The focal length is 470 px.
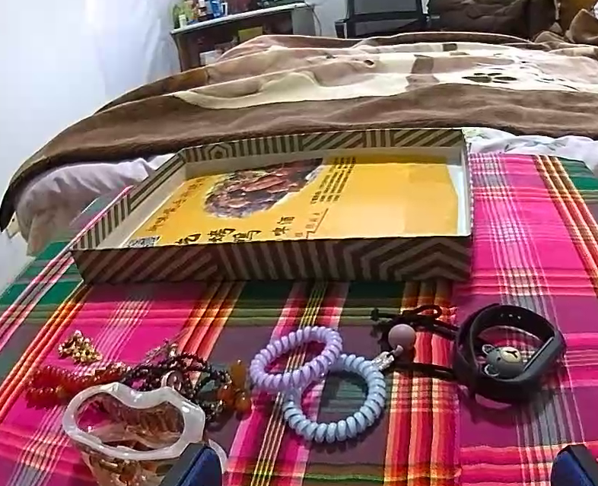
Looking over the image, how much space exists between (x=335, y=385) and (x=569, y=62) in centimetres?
149.6

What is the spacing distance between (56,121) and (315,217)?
1.703 metres

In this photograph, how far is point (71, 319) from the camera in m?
0.343

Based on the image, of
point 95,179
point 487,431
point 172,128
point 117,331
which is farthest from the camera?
point 172,128

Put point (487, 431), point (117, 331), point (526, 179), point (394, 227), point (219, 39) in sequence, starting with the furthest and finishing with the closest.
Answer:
point (219, 39) → point (526, 179) → point (394, 227) → point (117, 331) → point (487, 431)

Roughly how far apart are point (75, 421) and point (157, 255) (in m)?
0.155

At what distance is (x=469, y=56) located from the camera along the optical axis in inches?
52.06

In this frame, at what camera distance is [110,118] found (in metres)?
0.937

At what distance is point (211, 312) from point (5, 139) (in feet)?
5.135

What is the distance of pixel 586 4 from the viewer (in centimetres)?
180.1

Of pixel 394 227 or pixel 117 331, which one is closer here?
pixel 117 331

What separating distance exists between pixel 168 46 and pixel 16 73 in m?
1.141

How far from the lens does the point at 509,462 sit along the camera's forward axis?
0.563 ft

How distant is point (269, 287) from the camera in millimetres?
327

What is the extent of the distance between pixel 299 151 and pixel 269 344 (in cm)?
30.0

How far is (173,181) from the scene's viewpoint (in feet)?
1.744

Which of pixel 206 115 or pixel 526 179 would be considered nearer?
pixel 526 179

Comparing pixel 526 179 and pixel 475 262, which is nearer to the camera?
pixel 475 262

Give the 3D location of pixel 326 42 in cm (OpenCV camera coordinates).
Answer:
(8.5, -84.0, 183.5)

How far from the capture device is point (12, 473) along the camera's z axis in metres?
0.216

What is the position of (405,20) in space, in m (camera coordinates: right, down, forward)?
(0.557, -1.323, 2.471)

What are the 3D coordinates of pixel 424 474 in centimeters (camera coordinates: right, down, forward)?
(5.2, 9.8, 17.7)

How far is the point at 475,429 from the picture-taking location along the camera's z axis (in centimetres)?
19.1
